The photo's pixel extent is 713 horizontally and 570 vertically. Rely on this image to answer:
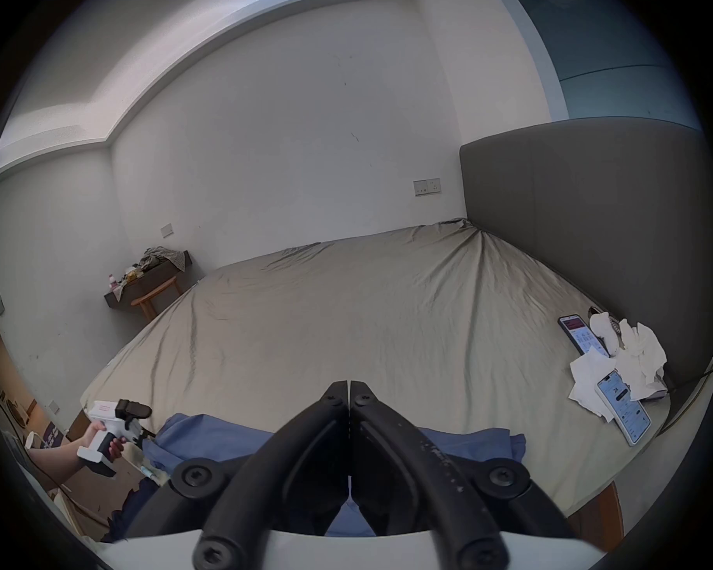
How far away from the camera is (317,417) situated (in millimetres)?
72

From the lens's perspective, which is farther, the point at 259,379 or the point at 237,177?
the point at 237,177

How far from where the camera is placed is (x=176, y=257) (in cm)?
144.7

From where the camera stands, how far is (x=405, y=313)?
0.587 m

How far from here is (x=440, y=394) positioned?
343 millimetres

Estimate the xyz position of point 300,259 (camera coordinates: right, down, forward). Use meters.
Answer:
(-0.329, -0.149, 1.257)

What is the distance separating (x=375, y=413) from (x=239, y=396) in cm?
48.0

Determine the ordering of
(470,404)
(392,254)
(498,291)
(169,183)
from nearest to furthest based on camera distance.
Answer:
(470,404), (498,291), (392,254), (169,183)

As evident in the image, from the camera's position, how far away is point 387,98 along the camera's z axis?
1057 mm

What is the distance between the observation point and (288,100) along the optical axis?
107.6 centimetres

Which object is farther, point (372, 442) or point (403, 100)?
point (403, 100)

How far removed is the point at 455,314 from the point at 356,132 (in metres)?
1.240

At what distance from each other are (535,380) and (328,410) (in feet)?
1.395

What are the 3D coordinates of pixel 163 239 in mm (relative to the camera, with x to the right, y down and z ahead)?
(-1823, -438, 1542)

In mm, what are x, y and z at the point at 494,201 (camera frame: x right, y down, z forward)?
(675, -408, 896)

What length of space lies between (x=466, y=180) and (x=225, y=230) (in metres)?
1.755

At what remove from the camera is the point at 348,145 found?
1.216 metres

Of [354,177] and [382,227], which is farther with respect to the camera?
[382,227]

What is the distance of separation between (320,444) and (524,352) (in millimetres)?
476

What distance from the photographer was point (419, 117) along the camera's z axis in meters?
1.097

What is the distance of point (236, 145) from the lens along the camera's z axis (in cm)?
121.2

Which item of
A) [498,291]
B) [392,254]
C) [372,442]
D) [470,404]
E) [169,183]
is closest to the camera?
[372,442]

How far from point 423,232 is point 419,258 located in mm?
428
